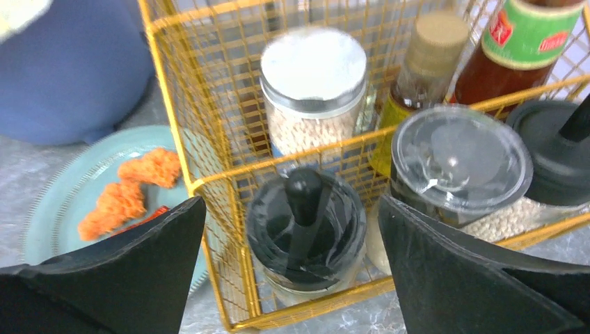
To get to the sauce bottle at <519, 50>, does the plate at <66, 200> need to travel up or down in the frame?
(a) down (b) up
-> (b)
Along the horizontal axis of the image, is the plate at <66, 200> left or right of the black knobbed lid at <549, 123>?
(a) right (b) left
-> (b)
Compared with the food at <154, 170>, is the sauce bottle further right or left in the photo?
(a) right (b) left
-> (a)
